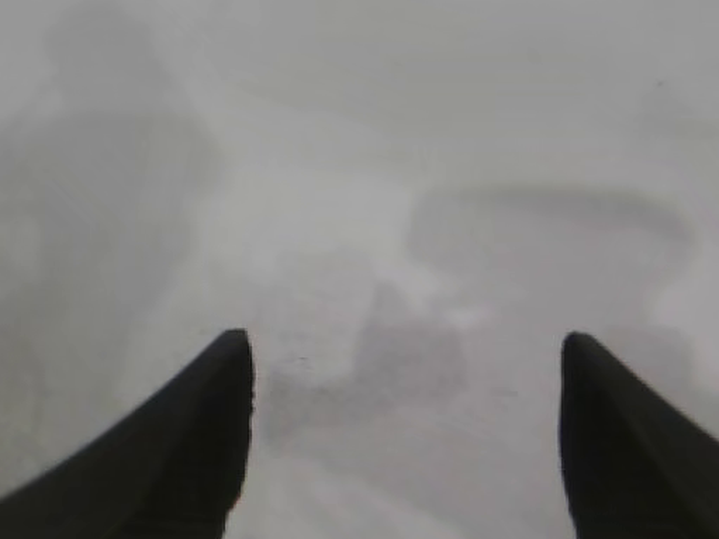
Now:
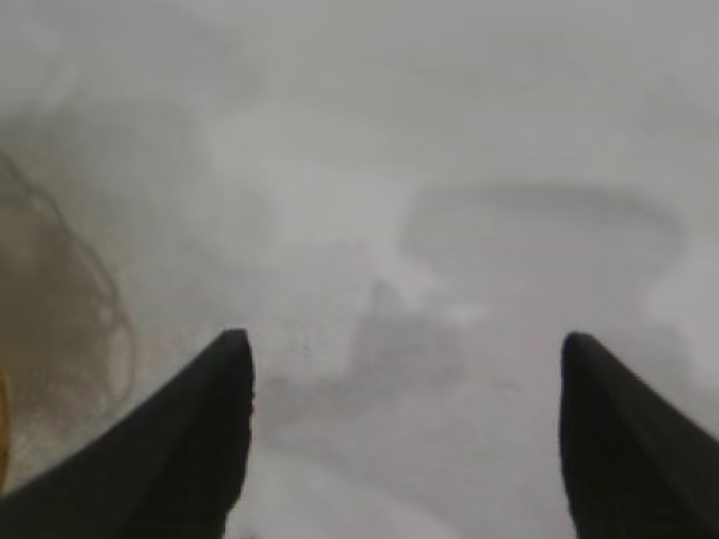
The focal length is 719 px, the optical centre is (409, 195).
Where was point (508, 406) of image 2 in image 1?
[510, 411]
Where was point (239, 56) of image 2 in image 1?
[235, 60]
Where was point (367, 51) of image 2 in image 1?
[365, 54]
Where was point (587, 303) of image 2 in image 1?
[589, 306]
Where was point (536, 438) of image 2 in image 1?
[539, 443]
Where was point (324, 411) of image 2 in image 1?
[323, 418]
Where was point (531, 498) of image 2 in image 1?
[533, 505]
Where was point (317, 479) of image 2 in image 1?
[316, 487]
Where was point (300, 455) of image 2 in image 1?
[299, 463]
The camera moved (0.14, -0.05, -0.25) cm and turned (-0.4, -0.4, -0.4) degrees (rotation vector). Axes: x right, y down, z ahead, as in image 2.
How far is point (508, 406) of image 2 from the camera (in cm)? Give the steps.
Match in image 1: (510, 411)
Lens distortion: small
Corrected for the turn = (510, 411) rotated by (0.4, 0.4, 0.4) degrees = (513, 406)
Shift in x = 513 - 508 = 5 px, too small to triangulate
Estimated depth ≈ 24.2 cm
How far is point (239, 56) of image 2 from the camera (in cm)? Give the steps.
Match in image 1: (235, 60)
Lens distortion: small
Corrected for the turn = (235, 60) rotated by (0.4, 0.4, 0.4) degrees = (241, 54)
Shift in x = 241 - 239 = 2 px, too small to triangulate
Estimated depth ≈ 28.0 cm
